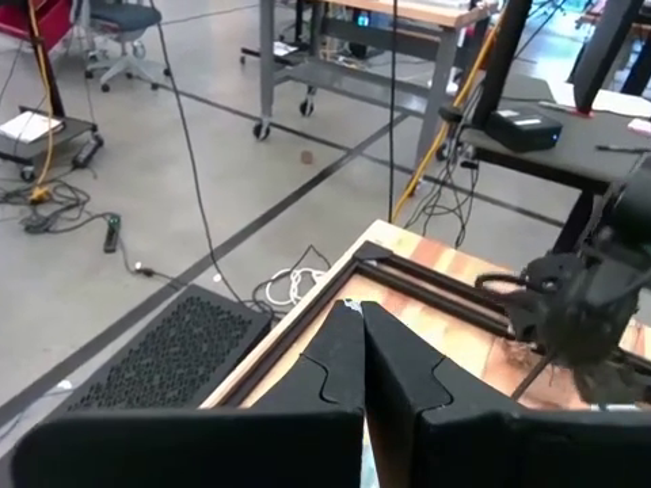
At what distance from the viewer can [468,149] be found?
1.06 m

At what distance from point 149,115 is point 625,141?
328.2 cm

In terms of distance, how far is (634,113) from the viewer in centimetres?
119.0

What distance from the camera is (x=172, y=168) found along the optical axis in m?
2.83

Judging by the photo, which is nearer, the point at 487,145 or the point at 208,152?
the point at 487,145

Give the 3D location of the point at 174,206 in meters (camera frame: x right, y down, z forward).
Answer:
(-0.861, -0.211, 2.494)

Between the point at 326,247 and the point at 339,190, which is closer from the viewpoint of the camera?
the point at 326,247

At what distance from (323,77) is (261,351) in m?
3.08

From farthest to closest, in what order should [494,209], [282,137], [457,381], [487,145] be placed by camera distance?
[282,137] > [494,209] > [487,145] > [457,381]

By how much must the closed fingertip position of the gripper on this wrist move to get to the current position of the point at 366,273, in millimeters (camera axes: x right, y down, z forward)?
(68, 35, 726)

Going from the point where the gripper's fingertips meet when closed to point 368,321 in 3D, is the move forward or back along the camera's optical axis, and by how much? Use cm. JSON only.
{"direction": "back", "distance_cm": 1.9}

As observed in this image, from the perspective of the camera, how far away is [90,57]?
3.92 metres

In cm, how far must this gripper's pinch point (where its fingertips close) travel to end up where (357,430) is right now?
7.5

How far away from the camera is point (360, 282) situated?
0.82 metres

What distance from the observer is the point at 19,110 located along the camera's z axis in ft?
9.71

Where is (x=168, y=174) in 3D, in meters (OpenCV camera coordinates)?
(-0.993, -0.441, 2.778)

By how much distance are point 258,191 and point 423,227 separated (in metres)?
1.01

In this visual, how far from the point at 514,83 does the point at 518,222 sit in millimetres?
1511

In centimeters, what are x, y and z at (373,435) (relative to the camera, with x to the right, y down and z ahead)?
(0.9, 3.7, 8.5)

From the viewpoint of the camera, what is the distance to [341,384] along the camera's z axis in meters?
0.06

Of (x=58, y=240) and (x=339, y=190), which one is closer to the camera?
(x=58, y=240)

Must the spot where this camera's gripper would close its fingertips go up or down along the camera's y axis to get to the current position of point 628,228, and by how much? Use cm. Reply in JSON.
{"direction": "up", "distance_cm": 3.3}

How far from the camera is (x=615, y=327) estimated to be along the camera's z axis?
359 mm

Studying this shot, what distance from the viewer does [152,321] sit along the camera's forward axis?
1049 mm

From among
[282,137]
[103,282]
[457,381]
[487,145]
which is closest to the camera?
[457,381]

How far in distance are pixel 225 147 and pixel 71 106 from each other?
1.34m

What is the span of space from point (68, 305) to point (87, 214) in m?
0.69
